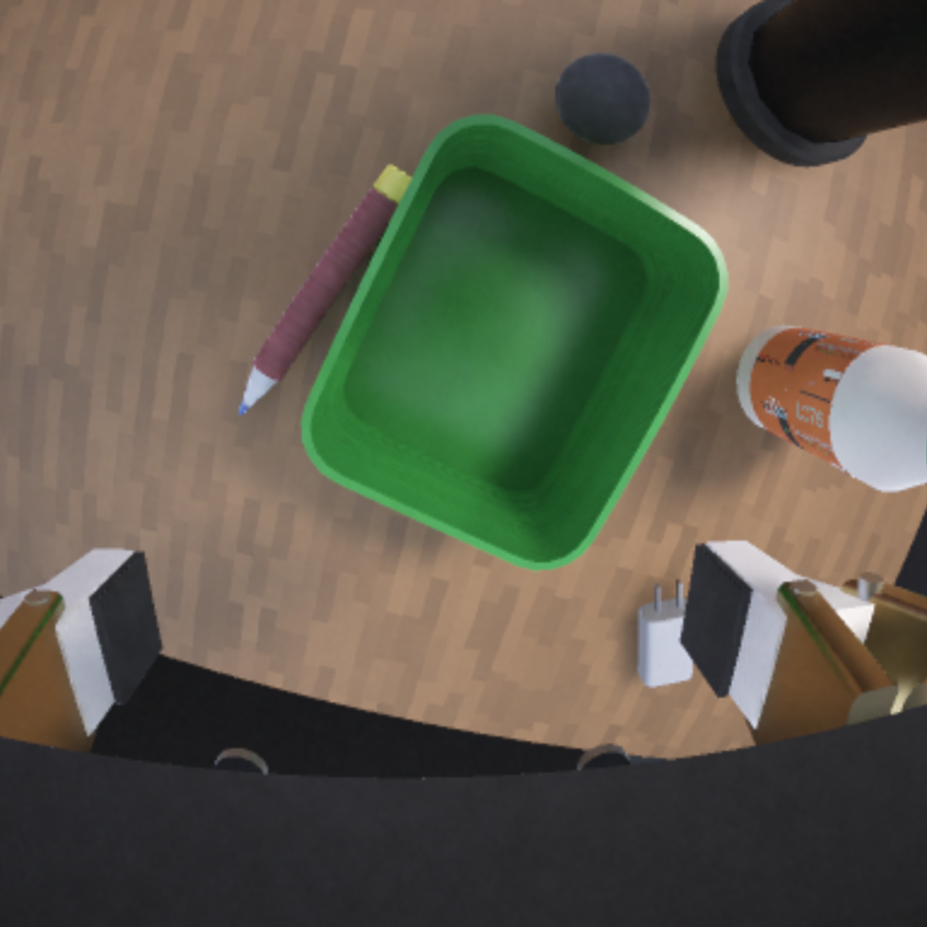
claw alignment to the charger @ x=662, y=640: 13 cm to the right, 12 cm down.
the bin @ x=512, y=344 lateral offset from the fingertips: 4 cm to the right.
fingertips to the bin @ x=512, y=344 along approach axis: 19 cm.
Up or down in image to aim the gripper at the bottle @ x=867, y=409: Up.
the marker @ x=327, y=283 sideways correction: 4 cm to the left.
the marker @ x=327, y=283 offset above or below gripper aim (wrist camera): 6 cm up.
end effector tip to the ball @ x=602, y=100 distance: 22 cm.
